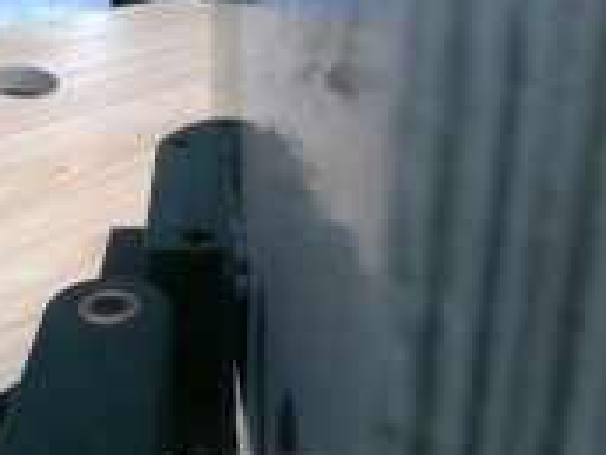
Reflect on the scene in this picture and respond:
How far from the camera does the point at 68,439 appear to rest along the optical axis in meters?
0.061

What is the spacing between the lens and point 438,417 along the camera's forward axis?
4.8cm

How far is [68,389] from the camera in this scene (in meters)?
0.067

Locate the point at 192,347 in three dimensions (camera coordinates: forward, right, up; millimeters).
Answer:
(96, -14, -15)

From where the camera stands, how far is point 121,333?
76 millimetres

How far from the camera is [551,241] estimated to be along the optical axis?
4.6 centimetres

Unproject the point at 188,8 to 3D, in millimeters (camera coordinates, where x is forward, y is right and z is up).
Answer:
(663, -102, 195)

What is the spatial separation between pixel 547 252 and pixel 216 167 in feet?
0.271

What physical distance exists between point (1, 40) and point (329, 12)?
20.94 inches

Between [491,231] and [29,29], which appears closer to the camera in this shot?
[491,231]

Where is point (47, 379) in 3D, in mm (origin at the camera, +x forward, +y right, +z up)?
(68, -23, -14)

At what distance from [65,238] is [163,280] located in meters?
0.278

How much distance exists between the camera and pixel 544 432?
4.9 cm

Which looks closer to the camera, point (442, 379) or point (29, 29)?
point (442, 379)

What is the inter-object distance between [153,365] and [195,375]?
2.5cm

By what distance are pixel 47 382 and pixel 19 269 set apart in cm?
28.2

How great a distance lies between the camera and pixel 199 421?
0.098 m

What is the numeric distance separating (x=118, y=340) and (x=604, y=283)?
4.6cm

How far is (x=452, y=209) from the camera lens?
0.146 feet

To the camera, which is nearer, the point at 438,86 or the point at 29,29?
the point at 438,86

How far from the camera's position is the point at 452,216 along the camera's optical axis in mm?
45
